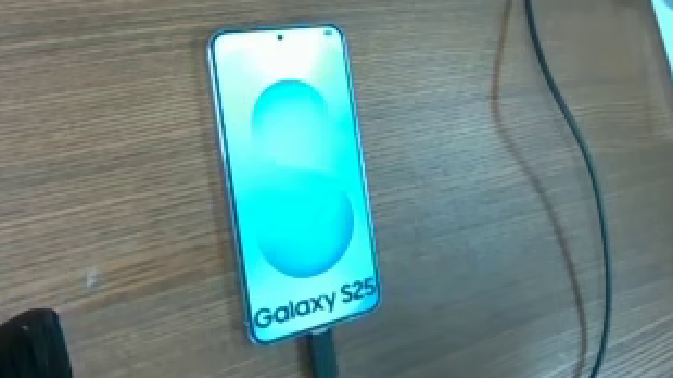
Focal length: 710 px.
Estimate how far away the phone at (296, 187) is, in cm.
33.6
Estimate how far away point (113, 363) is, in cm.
29.0
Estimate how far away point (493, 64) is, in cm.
42.1
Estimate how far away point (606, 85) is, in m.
0.475
